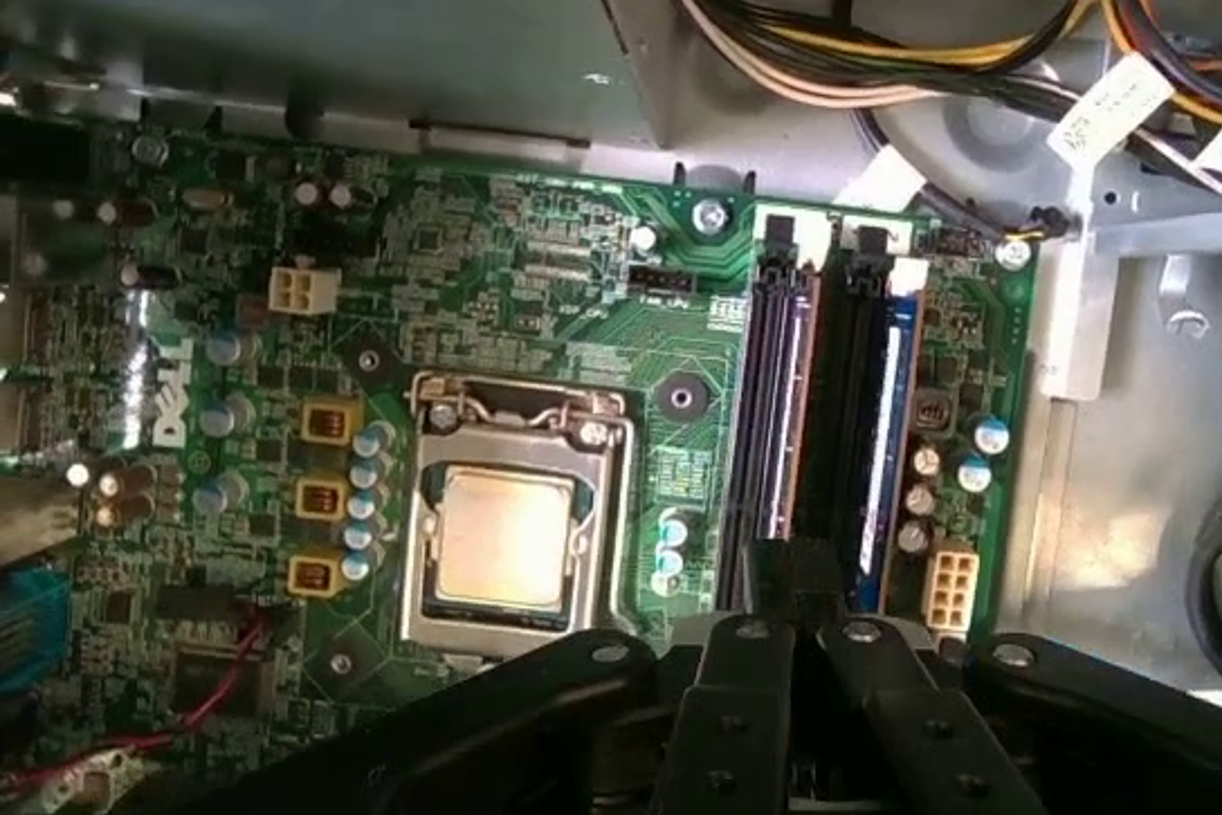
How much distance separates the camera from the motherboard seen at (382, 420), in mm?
Looks like 210 millimeters.
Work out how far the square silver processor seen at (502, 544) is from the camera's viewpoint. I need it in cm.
The depth is 20.9 centimeters.
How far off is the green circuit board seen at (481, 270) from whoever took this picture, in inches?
Somewhere near 8.2 inches.
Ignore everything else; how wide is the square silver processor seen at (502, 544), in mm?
Around 30 millimeters across.
